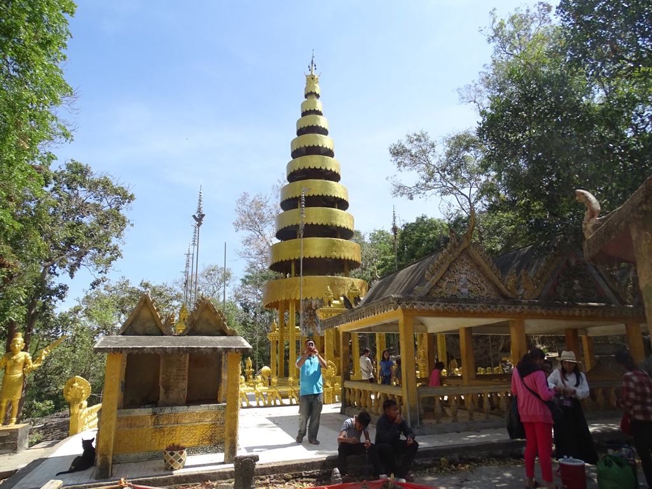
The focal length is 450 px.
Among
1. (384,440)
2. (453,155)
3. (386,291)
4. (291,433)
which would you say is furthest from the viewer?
(453,155)

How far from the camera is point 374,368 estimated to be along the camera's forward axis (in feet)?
64.4

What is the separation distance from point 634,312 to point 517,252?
9.77 feet

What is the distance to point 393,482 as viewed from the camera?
5410 mm

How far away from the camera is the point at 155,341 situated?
22.5 ft

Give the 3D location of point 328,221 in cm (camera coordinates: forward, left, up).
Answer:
(2491, -16, 128)

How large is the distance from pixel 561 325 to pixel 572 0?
23.6 feet

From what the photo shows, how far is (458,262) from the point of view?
380 inches

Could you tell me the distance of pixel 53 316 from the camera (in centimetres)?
2033

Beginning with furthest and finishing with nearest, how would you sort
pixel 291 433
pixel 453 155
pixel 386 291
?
pixel 453 155 → pixel 386 291 → pixel 291 433

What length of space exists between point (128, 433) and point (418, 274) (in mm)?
6386

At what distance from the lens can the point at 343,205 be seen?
27.9 m

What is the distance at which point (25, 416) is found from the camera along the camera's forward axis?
23328 millimetres

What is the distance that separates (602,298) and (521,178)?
3.40 m

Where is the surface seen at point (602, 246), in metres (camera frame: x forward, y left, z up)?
(6.00, -3.67, -0.03)

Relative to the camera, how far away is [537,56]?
12.6 meters

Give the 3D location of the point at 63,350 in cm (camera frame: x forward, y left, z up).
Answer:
(2483, 1440, -583)

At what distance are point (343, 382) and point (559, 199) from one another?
280 inches

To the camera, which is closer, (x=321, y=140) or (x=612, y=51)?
(x=612, y=51)

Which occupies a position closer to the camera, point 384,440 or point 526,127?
point 384,440

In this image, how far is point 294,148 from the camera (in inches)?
1086

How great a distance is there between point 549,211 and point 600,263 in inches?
196

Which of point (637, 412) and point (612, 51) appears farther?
point (612, 51)
